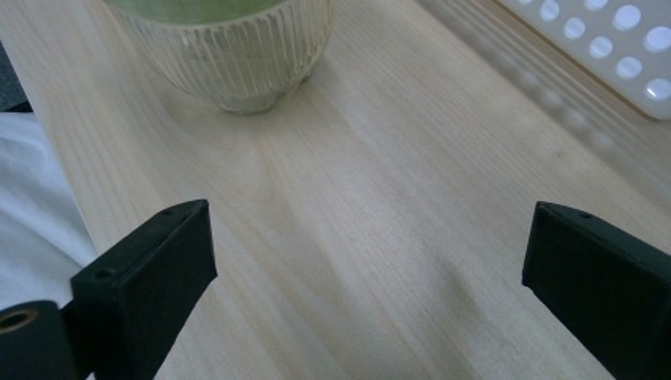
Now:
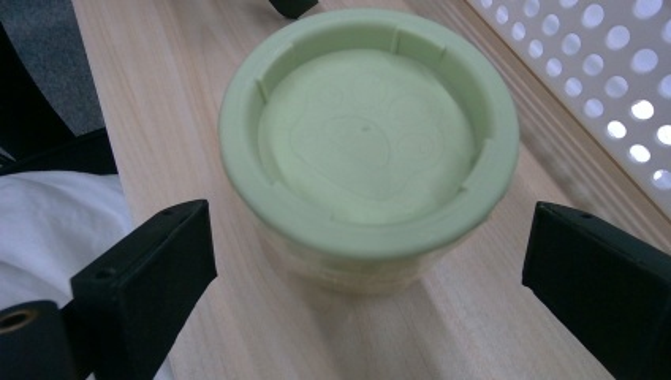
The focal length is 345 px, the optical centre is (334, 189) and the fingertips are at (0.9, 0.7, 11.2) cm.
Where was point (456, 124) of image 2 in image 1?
out of view
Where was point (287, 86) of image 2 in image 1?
out of view
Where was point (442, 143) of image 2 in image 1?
out of view
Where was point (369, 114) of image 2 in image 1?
out of view
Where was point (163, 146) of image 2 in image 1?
[59, 40]
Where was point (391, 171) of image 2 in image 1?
out of view
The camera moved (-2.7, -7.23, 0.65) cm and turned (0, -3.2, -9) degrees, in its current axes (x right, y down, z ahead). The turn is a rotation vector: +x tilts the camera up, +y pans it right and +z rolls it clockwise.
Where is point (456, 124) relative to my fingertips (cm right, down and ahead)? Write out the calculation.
In image 1: out of view, so can't triangulate
Depth by eye ≈ 9.9 cm
Right of the camera = (x - centre x) * depth / focal length = (456 - 334) * 9.9 / 345 = 3.5 cm
Down from the camera = (y - centre y) * depth / focal length = (124 - 189) * 9.9 / 345 = -1.9 cm
From the fingertips = (right, down, depth) - fingertips = (3.5, -1.9, 9.9) - (0.9, 0.7, 11.2) = (2.6, -2.6, -1.3) cm
Would the fingertips close on that exact spot? no
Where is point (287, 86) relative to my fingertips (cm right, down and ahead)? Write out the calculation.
In image 1: out of view, so can't triangulate
Depth by eye ≈ 10.5 cm
Right of the camera = (x - centre x) * depth / focal length = (287 - 334) * 10.5 / 345 = -1.4 cm
Down from the camera = (y - centre y) * depth / focal length = (86 - 189) * 10.5 / 345 = -3.1 cm
From the fingertips = (right, down, depth) - fingertips = (-1.4, -3.1, 10.5) - (0.9, 0.7, 11.2) = (-2.3, -3.8, -0.7) cm
Would the fingertips close on that exact spot? no
